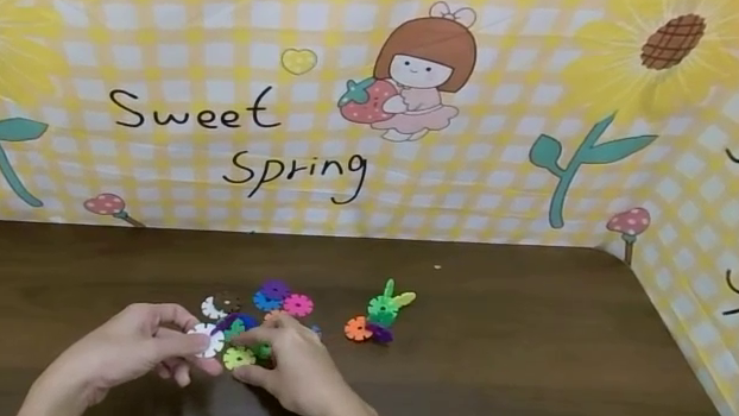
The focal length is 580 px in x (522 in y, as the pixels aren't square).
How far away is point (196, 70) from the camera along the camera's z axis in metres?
0.508

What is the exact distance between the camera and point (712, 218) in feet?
2.181

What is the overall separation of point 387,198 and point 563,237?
0.822 ft

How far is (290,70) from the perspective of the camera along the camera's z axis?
1.720ft

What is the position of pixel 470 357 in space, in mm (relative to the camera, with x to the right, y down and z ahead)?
(104, 176, 635)

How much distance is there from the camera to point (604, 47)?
57.0 centimetres

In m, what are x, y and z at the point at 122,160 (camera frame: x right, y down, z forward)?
(-0.258, -0.056, 0.578)

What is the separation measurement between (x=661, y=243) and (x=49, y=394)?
26.42 inches

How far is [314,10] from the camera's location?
49.1 centimetres

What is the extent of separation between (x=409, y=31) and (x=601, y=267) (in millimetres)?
442

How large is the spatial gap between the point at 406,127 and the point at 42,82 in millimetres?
357

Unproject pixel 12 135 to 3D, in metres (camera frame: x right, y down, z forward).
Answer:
(-0.370, -0.086, 0.554)

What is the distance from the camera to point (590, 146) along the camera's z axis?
2.215ft

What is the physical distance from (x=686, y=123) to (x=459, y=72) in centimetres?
26.7

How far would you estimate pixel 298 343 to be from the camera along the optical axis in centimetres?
51.5

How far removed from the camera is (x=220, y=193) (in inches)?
25.50

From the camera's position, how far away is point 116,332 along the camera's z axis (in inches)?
16.91

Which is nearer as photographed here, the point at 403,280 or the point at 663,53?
the point at 663,53

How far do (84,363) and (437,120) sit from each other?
0.413 m
